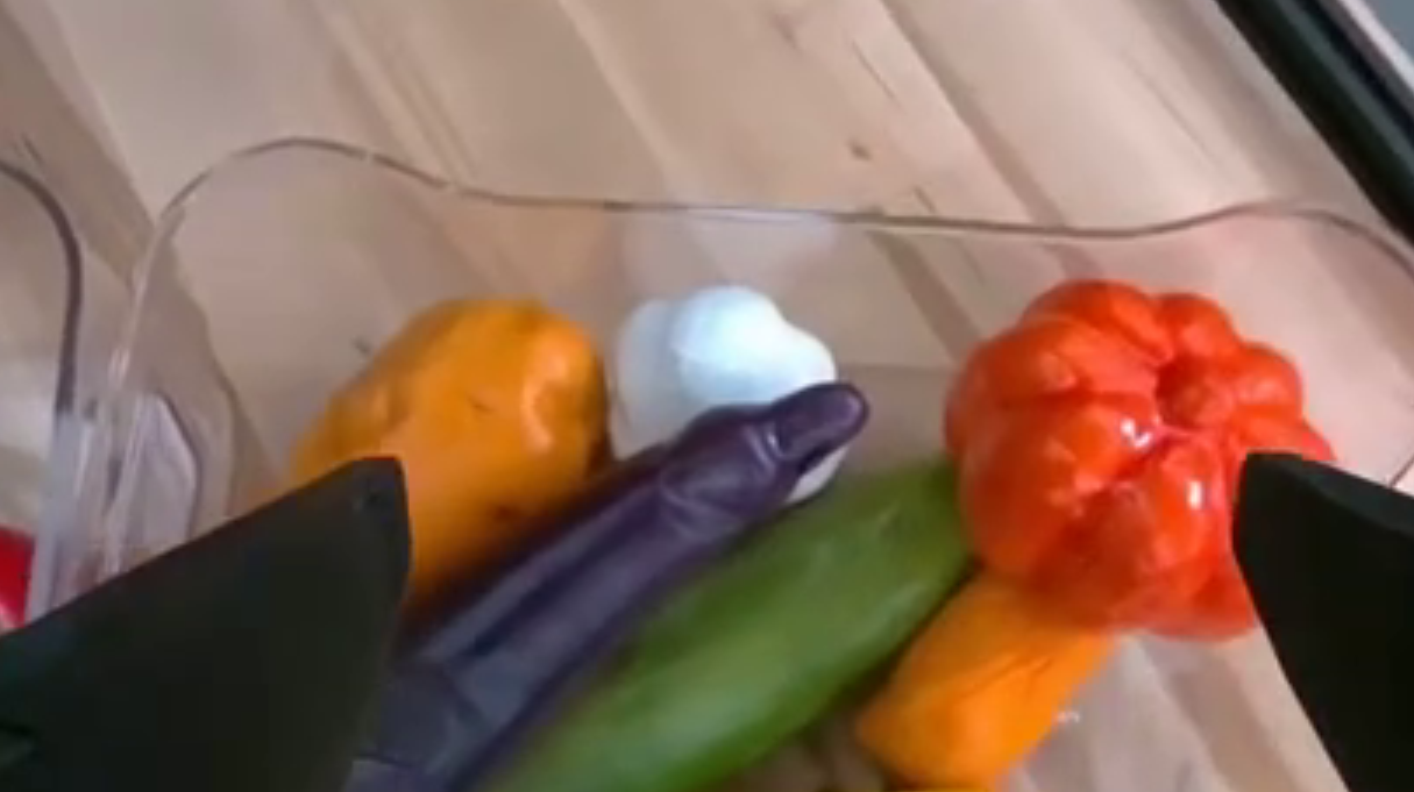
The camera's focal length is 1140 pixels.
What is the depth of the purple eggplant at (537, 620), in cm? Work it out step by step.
Physical size ≈ 2.7 cm
Endpoints: (494, 576), (587, 670)
Size in pixels = sqrt((587 - 494)^2 + (670 - 576)^2) = 132 px
Distance from the camera = focal length * physical size / size in pixels = 1140 * 2.7 / 132 = 23.3 cm
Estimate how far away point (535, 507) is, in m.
0.252
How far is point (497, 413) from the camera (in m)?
0.251
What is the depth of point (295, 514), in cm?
9.0
